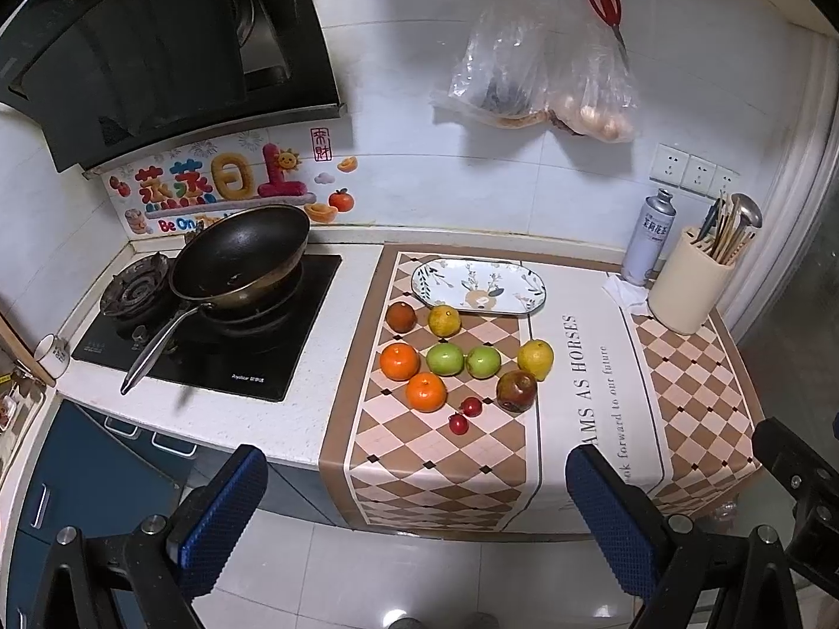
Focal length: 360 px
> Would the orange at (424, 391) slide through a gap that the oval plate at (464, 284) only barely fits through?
Yes.
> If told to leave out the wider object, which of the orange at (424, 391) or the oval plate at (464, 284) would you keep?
The orange.
